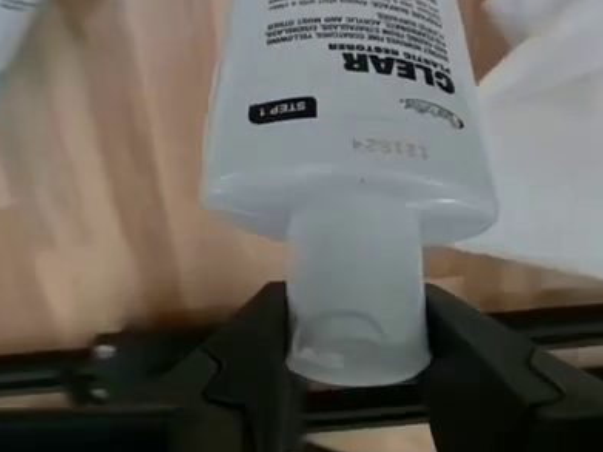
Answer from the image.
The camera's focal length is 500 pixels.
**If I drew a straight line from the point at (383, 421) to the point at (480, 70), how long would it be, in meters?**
0.237 m

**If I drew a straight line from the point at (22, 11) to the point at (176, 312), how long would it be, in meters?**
0.191 m

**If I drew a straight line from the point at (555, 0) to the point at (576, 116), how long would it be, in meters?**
0.057 m

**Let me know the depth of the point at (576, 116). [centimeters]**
Around 24.8 cm.

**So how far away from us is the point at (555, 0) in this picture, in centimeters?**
Roughly 23.6 cm from the viewpoint.

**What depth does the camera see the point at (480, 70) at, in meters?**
0.265 m from the camera.

